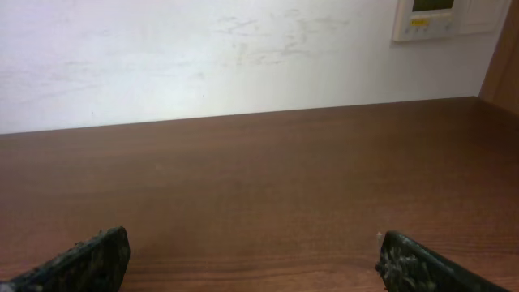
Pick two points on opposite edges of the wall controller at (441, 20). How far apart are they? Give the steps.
True size ≈ 22.0 cm
Opposite edges: (395, 20), (499, 20)
Size in the image = 499 - 395 = 104 px
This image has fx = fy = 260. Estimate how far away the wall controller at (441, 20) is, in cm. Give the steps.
Distance from the camera = focal length × true size / size in the image = 260 × 22.0 / 104 = 55.0 cm
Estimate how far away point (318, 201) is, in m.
0.352
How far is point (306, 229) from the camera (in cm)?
31.2
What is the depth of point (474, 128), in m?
0.489
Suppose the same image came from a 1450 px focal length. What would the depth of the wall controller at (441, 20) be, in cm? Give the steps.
Distance from the camera = focal length × true size / size in the image = 1450 × 22.0 / 104 = 306.7 cm
